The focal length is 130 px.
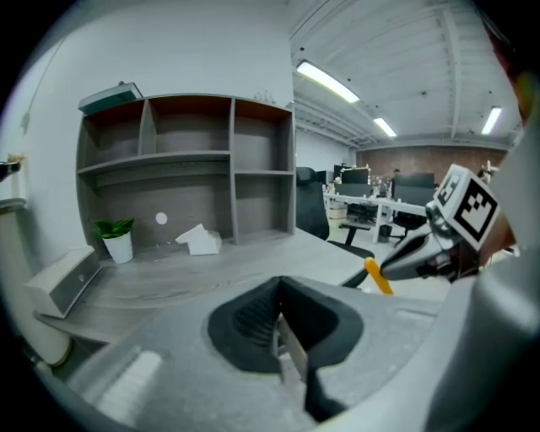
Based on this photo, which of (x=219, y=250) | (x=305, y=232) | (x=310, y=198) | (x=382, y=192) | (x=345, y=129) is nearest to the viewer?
(x=219, y=250)

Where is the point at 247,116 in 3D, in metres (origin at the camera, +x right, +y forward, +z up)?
(-0.116, 0.469, 0.434)

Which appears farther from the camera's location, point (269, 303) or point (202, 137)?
point (202, 137)

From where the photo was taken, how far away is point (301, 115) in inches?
104.63

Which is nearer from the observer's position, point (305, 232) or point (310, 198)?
point (305, 232)

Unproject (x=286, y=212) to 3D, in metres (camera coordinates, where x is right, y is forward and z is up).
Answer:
(0.059, 0.596, 0.013)

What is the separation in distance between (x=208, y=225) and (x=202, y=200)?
112 millimetres

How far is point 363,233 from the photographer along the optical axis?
2306mm

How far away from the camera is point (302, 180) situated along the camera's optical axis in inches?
41.48

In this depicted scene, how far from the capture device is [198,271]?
300 mm

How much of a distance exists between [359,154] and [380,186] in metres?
3.26

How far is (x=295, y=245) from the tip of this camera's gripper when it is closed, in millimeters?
365

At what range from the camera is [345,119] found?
259.7 cm

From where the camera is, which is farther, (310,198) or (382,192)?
(382,192)

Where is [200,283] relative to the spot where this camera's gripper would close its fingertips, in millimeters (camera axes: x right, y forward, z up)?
(-182, 144, -110)

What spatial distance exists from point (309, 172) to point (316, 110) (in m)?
2.43

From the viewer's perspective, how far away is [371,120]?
2057 mm

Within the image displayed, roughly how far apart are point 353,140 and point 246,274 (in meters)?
5.32

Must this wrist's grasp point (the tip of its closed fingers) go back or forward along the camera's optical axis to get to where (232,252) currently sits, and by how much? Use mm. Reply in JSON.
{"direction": "forward", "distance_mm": 300}

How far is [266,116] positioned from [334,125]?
3.74 m

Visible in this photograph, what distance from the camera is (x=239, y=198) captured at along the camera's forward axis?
0.55 m

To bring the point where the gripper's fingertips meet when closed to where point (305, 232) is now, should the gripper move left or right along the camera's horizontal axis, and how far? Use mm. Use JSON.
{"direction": "right", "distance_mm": 139}

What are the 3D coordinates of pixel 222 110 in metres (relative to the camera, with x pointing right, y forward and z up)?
(-0.206, 0.401, 0.418)

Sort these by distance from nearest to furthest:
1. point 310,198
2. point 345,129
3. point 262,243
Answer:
point 262,243
point 310,198
point 345,129

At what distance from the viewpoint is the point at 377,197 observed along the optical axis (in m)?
1.74

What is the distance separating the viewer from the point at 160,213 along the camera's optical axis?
1.366ft

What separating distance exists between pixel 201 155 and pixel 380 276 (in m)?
0.55
